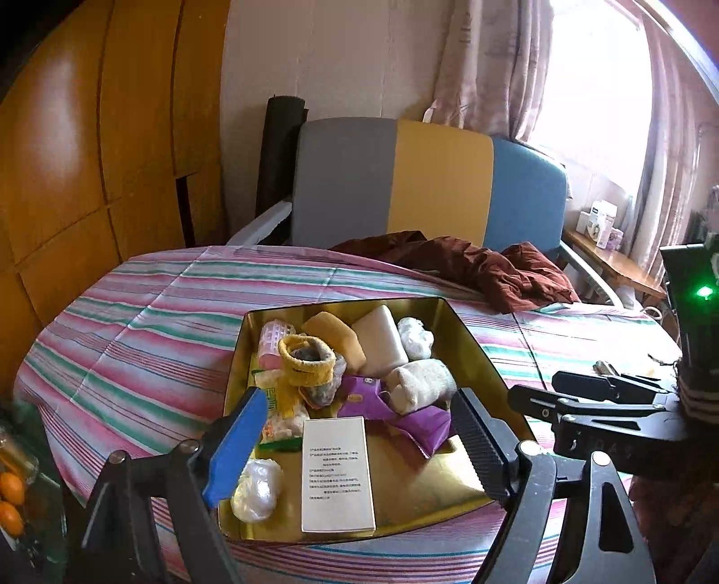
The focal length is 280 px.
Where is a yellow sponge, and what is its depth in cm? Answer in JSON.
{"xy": [323, 325], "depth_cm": 30.5}
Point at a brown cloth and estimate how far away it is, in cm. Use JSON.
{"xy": [517, 278], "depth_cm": 46.4}
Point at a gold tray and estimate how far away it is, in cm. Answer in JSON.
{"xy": [415, 491], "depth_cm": 21.4}
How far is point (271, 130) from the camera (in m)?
0.927
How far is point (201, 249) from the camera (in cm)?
59.9
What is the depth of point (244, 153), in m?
1.133
